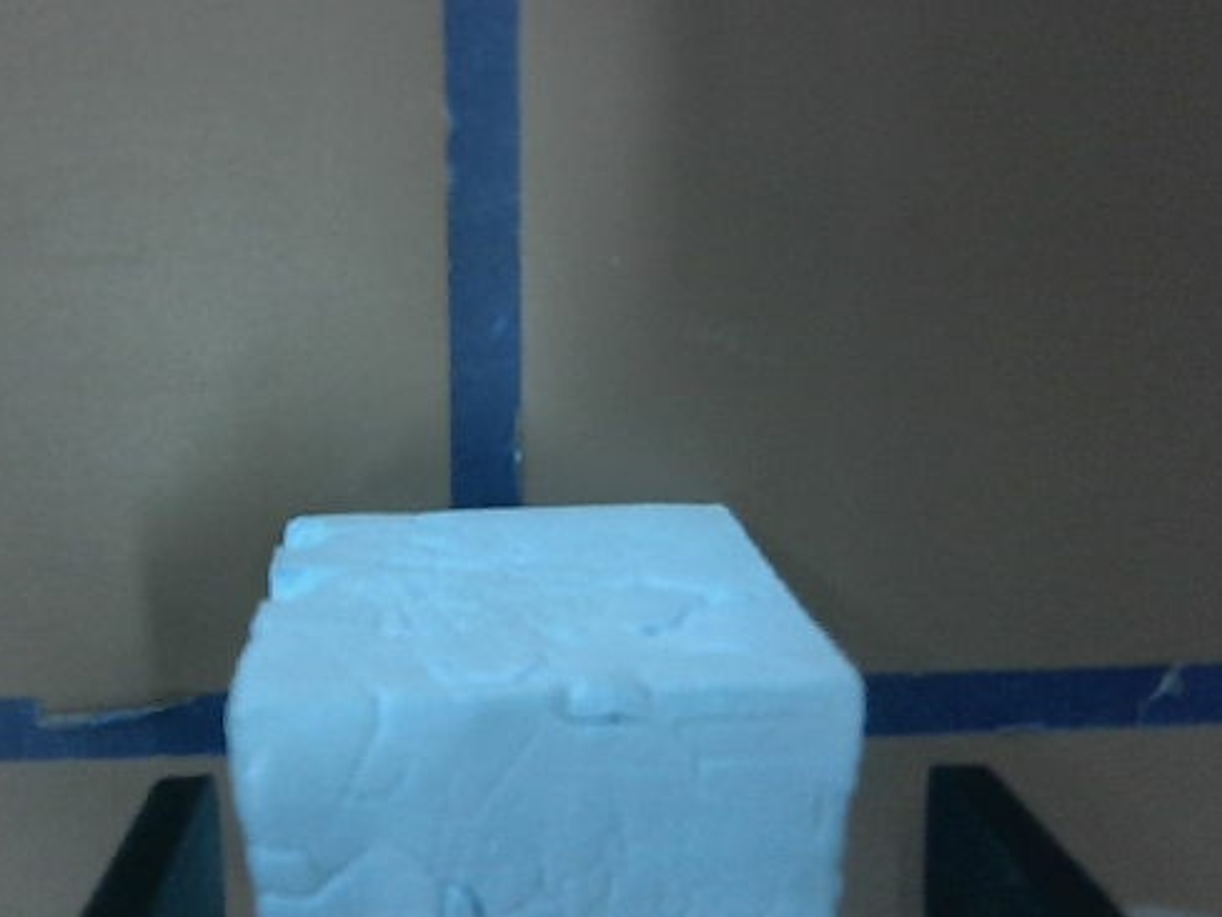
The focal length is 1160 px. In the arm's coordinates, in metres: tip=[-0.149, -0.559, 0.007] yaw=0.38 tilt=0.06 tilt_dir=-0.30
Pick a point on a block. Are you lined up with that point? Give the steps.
Block: pixel (544, 740)
Spot straight below the gripper: (555, 754)
Error right in the image ~ -0.007 m
Error up in the image ~ 0.031 m
Image right, in the arm's axes = (cos(yaw), sin(yaw)) = (cos(0.38), sin(0.38)) = (0.929, 0.371)
Image up, in the arm's axes = (-sin(yaw), cos(yaw)) = (-0.371, 0.929)
Move = error right * image right + error up * image up = -0.007 * (0.929, 0.371) + 0.031 * (-0.371, 0.929) = (-0.018, 0.026) m
Goal = tip + move = (-0.149, -0.559) + (-0.018, 0.026) = (-0.167, -0.533) m
Distance to move = sqrt((-0.018)**2 + 0.026**2) = 0.032 m
Lined up (within 0.02 m)? 0.032 >= 0.02, so no
